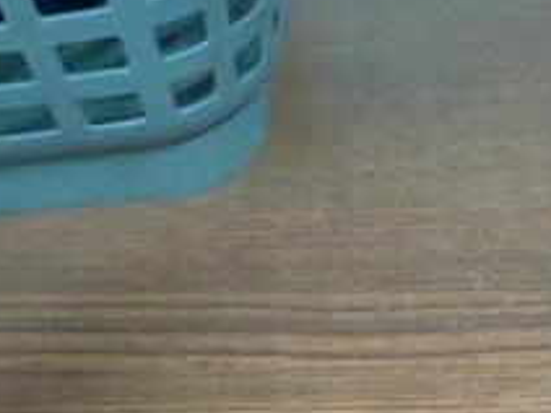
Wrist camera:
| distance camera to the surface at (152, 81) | 29 centimeters |
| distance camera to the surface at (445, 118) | 35 centimeters |
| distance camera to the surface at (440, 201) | 31 centimeters |
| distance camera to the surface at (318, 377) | 27 centimeters |
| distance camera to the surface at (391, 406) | 25 centimeters |
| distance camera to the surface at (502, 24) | 39 centimeters |
